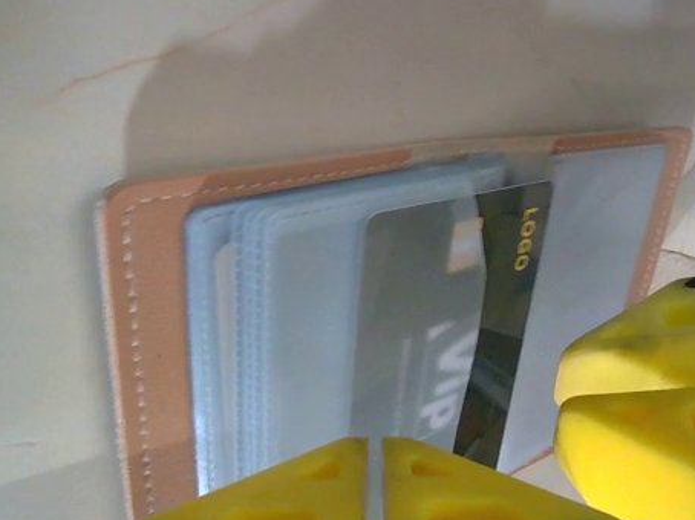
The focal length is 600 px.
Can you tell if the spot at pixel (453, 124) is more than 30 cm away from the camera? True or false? False.
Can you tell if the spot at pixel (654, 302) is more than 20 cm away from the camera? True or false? False.
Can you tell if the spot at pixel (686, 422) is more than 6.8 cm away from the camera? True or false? True.
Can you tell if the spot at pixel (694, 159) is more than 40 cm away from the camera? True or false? False.
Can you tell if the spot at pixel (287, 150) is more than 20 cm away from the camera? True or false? False.
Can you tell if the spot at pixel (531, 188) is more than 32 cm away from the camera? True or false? False.
